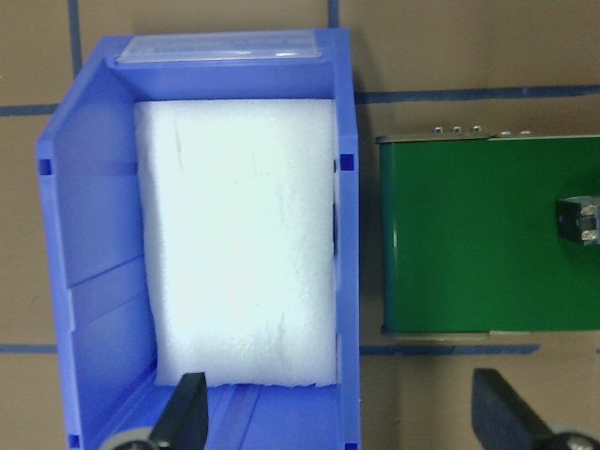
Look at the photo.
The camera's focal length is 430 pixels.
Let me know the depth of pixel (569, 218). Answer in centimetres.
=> 31.5 centimetres
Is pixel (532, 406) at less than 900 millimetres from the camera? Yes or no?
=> Yes
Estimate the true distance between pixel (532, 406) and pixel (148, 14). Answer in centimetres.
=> 51.2 centimetres
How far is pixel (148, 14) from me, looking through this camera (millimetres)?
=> 395 millimetres
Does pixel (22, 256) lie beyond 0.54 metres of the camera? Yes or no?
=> No
